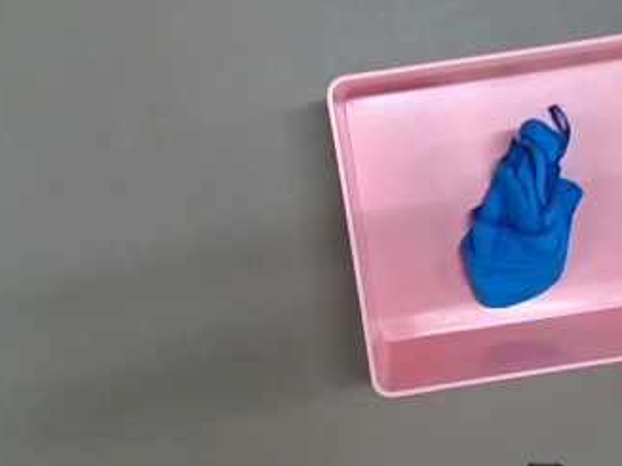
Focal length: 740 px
1. I'm checking: the surface at (145,215) further than 2000mm from the camera?
[A] Yes
[B] No
[B]
2. Camera distance of the surface at (96,240)?
[A] 648mm
[B] 370mm
[C] 1135mm
[A]
3. The surface at (170,326) is how far from the camera?
[A] 194mm
[B] 106mm
[C] 657mm
[D] 357mm
[C]
4. In the actual world, the surface at (259,82) is how far from the surface at (206,366)?
[A] 514mm
[B] 1049mm
[C] 252mm
[D] 2140mm
[C]
5. Measure the straight-line distance from the surface at (341,272) to the surface at (145,215).
[A] 113mm
[B] 73mm
[C] 175mm
[D] 47mm
[C]
